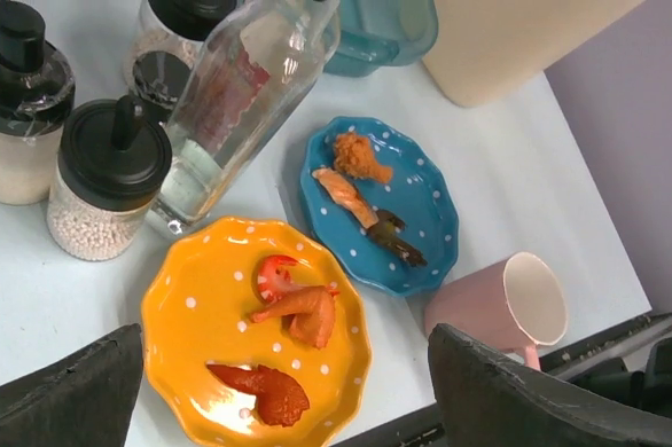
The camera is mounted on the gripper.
[request] Would the black cap at x=115, y=146 be to the left of the fingers in this picture?
[reply] yep
[request] If we drive the gripper forward 9cm, do the fingertips go past the point where they'd be even with the mug?
[reply] nope
[request] Horizontal direction for moving the black cap at x=115, y=146 to the mug? (left/right)
[reply] right
[request] To reach the mug in this image, which way should the black cap at x=115, y=146 go vertically?
[reply] down
[request] If the gripper picked up the black cap at x=115, y=146, would it bring it closer to the camera or farther from the camera to place it at the mug?
[reply] farther
